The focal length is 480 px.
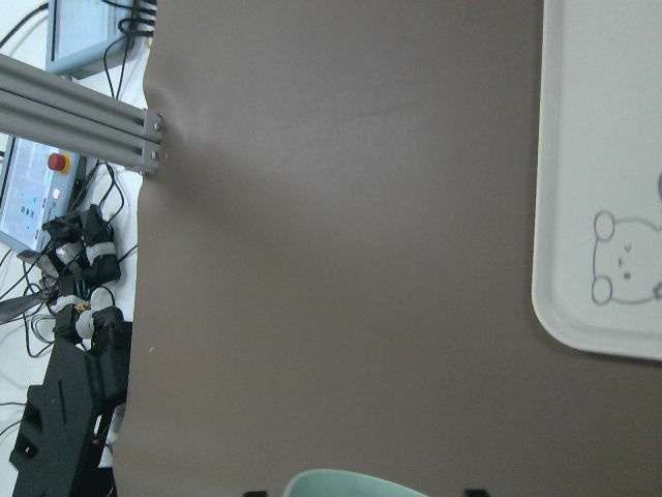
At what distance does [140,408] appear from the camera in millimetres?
540

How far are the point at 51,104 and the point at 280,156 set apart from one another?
8.73 inches

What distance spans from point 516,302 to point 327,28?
0.990ft

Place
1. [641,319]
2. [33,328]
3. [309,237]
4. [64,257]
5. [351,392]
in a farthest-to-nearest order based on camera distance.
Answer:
[33,328] → [64,257] → [309,237] → [351,392] → [641,319]

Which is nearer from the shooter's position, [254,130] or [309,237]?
[309,237]

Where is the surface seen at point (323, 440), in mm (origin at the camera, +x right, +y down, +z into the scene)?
(-7, 164, 417)

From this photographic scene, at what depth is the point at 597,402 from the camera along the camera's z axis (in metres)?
0.314

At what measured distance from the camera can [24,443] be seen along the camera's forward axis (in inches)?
24.23

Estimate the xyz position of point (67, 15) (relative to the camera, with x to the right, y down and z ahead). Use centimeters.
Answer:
(-45.6, -40.9, 82.8)

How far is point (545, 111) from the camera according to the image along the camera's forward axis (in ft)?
1.122

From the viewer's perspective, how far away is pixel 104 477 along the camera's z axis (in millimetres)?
641

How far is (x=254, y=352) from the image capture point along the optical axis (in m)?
0.464

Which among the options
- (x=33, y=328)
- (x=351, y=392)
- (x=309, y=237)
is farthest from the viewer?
(x=33, y=328)

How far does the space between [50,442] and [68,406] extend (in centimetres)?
5.5

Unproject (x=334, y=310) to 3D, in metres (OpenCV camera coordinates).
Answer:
(0.003, 0.052, 0.423)

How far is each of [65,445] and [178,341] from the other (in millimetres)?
197

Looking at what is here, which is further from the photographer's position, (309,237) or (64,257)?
(64,257)

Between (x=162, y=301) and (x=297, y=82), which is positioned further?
(x=162, y=301)

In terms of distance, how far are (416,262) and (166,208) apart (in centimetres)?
30.8

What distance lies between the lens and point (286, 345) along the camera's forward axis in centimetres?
44.7

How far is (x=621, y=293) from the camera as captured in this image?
0.308 metres

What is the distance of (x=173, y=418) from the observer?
512 millimetres

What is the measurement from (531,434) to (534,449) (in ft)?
0.034
